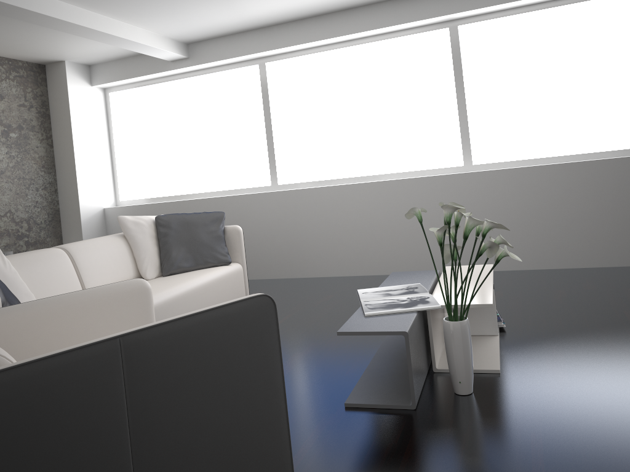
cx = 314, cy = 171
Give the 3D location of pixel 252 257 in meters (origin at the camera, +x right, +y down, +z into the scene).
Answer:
(-0.63, 0.88, 5.50)

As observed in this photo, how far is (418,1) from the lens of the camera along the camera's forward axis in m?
4.84

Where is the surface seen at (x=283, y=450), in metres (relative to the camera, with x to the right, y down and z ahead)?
(-0.09, 0.78, 1.51)

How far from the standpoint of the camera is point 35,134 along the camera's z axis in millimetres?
5713

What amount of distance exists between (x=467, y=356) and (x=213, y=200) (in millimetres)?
3823

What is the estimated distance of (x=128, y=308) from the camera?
77.0 inches

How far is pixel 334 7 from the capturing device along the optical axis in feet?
16.3

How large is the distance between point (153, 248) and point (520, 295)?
2625mm

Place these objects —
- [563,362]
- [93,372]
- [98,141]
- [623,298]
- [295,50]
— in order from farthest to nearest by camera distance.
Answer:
[98,141] → [295,50] → [623,298] → [563,362] → [93,372]

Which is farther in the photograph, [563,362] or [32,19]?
[32,19]

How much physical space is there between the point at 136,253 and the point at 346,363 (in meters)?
1.84

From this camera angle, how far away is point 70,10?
165 inches

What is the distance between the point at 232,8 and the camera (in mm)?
4694

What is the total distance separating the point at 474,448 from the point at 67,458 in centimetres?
131

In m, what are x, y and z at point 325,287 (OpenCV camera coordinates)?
(0.09, 1.02, 4.74)

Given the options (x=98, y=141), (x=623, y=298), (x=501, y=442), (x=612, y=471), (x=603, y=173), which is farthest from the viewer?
(x=98, y=141)

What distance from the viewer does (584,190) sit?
4.41 m

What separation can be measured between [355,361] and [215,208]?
3.15 m

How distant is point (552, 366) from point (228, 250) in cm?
249

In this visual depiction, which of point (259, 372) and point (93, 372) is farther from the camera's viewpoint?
point (259, 372)

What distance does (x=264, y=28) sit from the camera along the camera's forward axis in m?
5.38

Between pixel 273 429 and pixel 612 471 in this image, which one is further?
pixel 612 471

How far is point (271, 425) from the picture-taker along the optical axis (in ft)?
4.87
